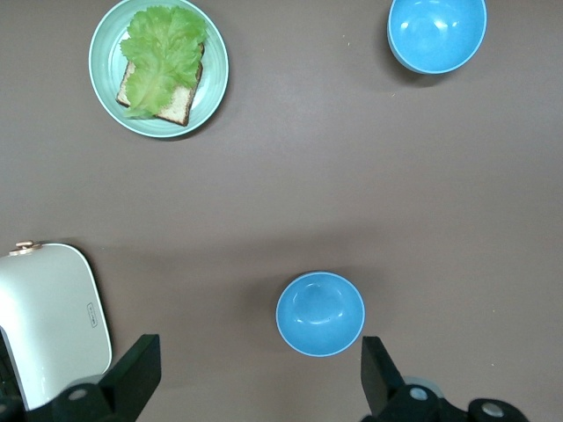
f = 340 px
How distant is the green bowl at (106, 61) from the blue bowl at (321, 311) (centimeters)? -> Best guess: 50.3 cm.
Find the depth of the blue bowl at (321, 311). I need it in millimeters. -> Approximately 560 mm.
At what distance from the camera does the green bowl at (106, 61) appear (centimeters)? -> Its depth is about 49.2 cm.
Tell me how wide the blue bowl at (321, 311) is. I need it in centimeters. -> About 13.6 cm.
